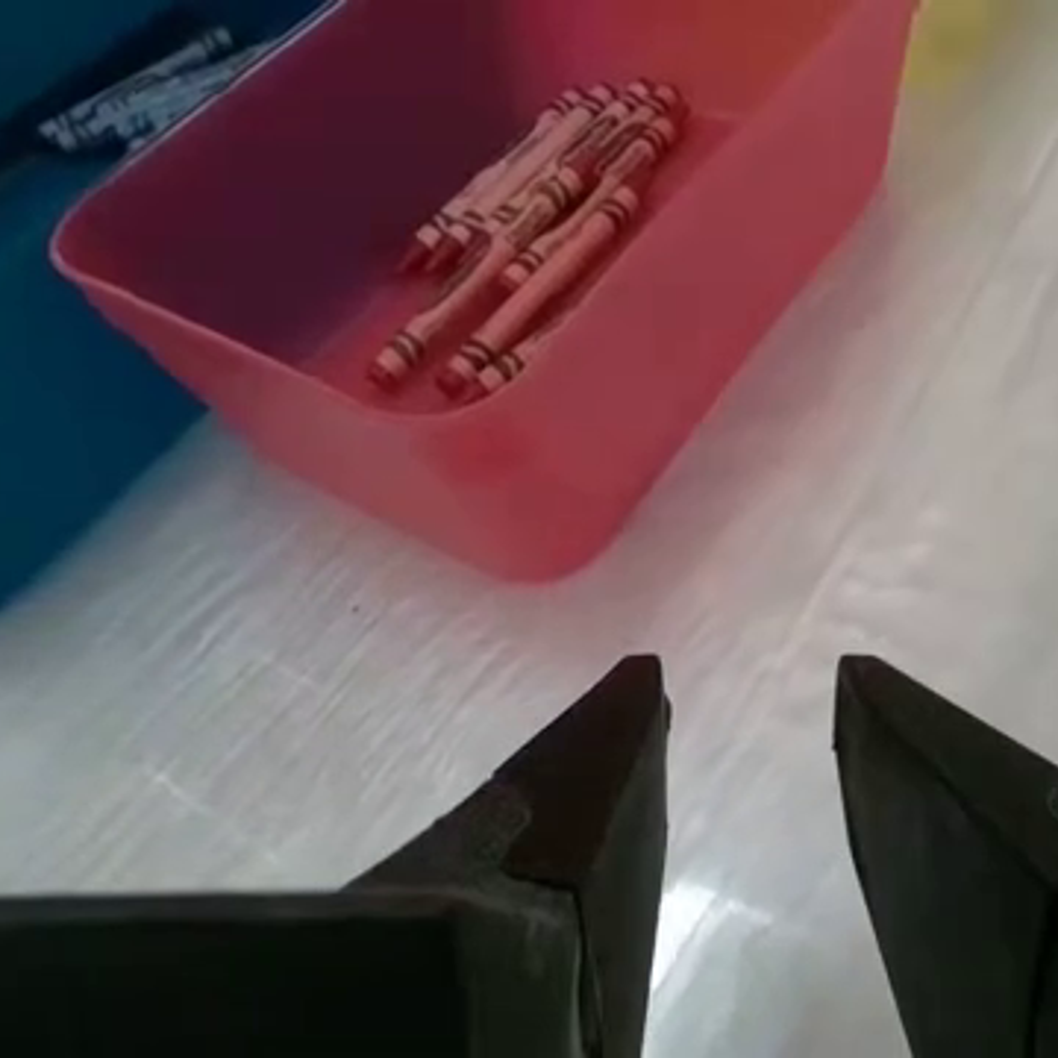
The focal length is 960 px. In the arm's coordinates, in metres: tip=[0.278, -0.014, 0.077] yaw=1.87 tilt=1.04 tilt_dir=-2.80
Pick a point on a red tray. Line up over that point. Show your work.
Red tray: at (506, 324)
Spot straight below the gripper: (753, 916)
Error right in the picture ≈ -0.055 m
Error up in the picture ≈ 0.149 m
Picture right, in the arm's axes = (cos(yaw), sin(yaw)) = (cos(1.87), sin(1.87)) = (-0.295, 0.956)
Picture up, in the arm's axes = (-sin(yaw), cos(yaw)) = (-0.956, -0.295)
Move = error right × picture right + error up × picture up = -0.055 × (-0.295, 0.956) + 0.149 × (-0.956, -0.295) = (-0.126, -0.097) m
New position = tip + move = (0.278, -0.014) + (-0.126, -0.097) = (0.152, -0.111) m
Distance to move = √((-0.126)² + (-0.097)²) = 0.159 m
Already lined up (within 0.02 m)? 0.159 ≥ 0.02, so no
